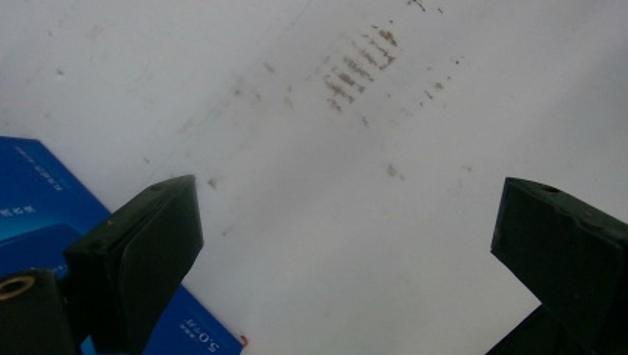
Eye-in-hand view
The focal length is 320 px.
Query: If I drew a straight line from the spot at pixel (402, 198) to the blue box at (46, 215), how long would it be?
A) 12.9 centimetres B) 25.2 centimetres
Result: B)
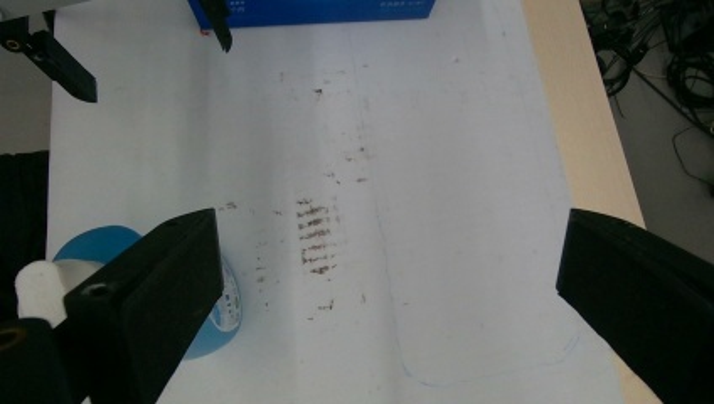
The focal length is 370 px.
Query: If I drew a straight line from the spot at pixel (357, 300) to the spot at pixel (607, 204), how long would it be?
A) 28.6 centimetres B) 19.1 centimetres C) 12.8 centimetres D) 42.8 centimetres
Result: A)
